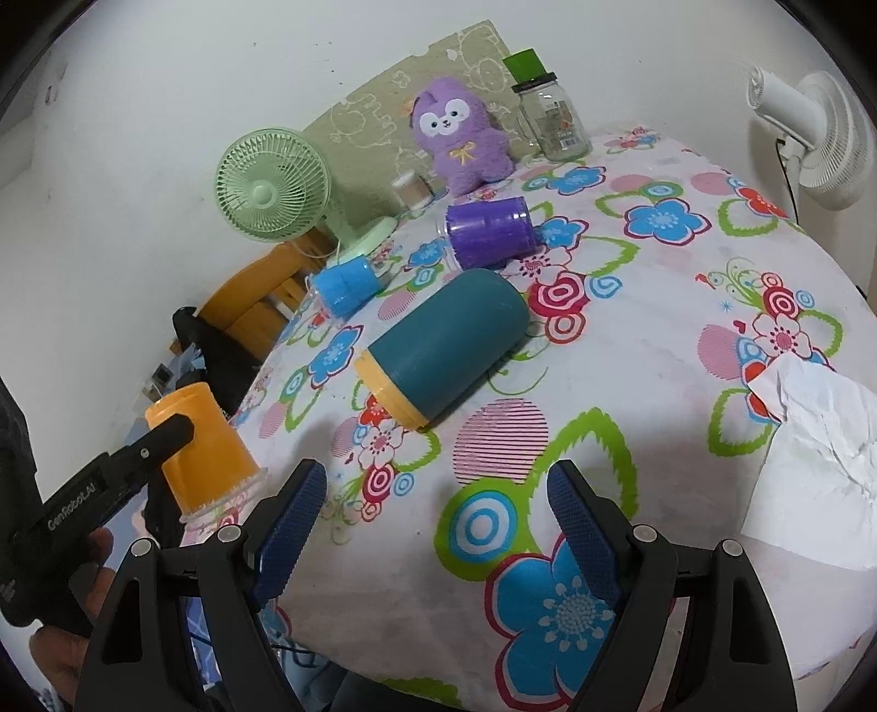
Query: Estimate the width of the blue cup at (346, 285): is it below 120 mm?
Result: Yes
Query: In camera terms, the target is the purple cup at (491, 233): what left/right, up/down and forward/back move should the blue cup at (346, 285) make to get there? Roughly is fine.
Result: Right by 155 mm, then up by 13 mm, then back by 119 mm
